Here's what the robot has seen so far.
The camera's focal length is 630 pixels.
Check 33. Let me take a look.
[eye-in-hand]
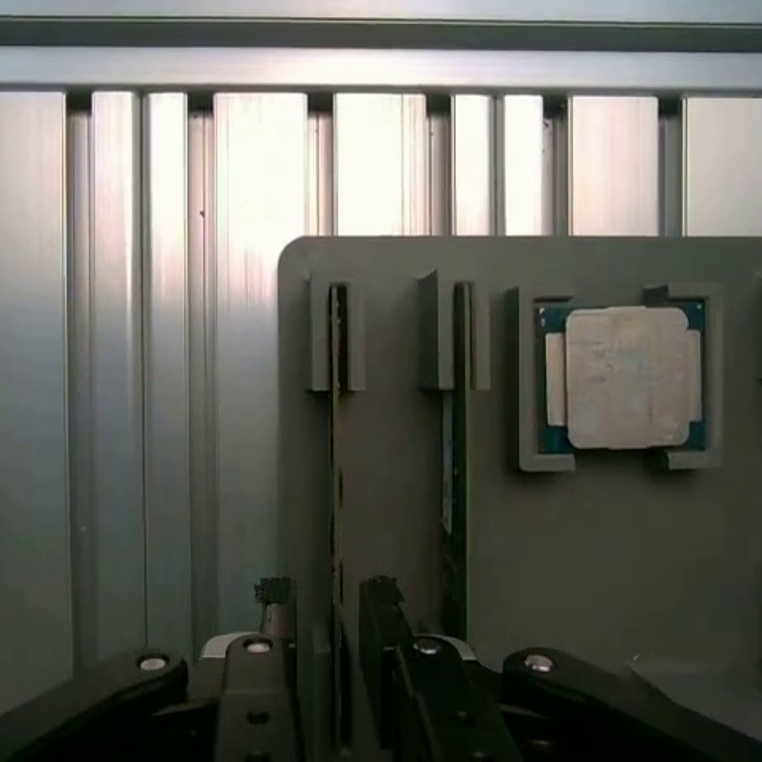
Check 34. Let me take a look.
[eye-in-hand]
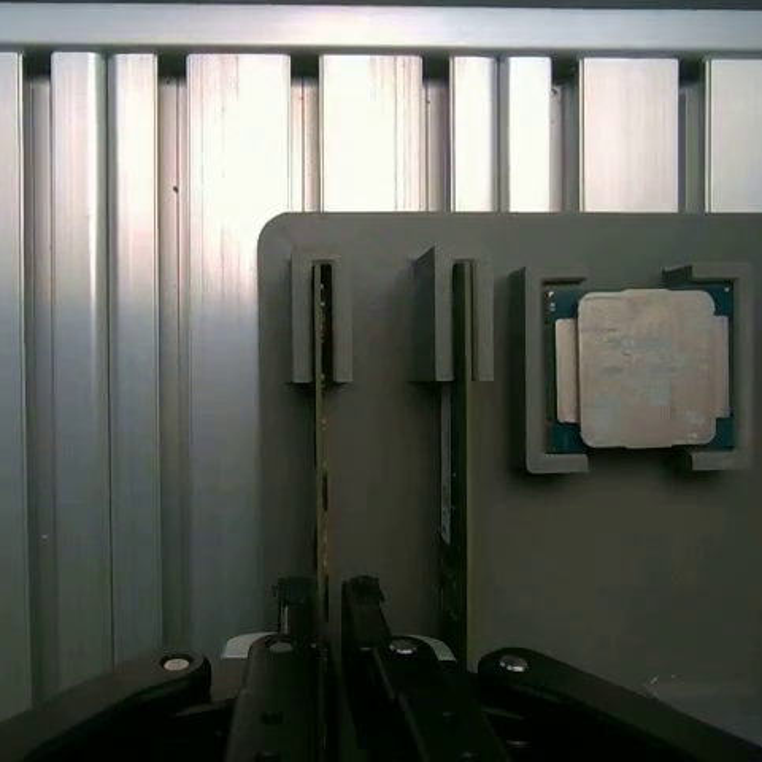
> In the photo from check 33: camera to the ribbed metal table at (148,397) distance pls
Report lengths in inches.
roughly 8.1 inches
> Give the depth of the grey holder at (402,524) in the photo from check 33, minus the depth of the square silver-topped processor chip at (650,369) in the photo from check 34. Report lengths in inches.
1.3 inches
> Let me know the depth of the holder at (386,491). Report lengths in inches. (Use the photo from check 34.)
roughly 7.2 inches
